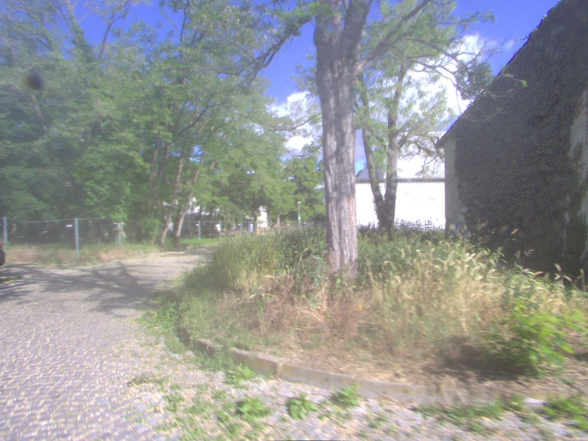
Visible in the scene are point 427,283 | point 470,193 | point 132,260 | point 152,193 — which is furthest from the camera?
point 152,193

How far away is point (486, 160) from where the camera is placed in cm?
1010

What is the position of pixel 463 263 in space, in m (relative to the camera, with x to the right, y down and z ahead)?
(2.17, 0.52, 4.53)

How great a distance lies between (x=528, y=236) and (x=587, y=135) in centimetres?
263

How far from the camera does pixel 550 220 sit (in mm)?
7614

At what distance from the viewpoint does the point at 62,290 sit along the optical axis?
365 inches

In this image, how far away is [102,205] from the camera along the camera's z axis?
2030 centimetres

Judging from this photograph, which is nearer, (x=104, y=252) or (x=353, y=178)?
(x=353, y=178)

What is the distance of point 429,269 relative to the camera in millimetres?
4676

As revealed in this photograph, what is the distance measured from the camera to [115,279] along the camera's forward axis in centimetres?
1102

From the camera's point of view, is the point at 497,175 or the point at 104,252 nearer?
the point at 497,175

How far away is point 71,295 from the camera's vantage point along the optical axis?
27.9ft

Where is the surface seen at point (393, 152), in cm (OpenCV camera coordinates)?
(392, -257, 1410)

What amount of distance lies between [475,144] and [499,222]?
2586 millimetres

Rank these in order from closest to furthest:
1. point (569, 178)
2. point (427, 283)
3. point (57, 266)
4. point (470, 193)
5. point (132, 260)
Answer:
point (427, 283), point (569, 178), point (470, 193), point (57, 266), point (132, 260)

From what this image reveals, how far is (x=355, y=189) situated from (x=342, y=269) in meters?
1.11

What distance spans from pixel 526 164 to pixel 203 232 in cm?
3206

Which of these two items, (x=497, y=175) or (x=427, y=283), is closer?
(x=427, y=283)

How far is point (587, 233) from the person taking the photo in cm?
651

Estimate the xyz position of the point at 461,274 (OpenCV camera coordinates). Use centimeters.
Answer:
(191, 60, 404)

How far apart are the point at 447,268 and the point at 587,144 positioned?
4532 millimetres

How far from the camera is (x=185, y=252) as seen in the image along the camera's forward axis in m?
22.2

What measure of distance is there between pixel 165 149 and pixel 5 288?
13.8m
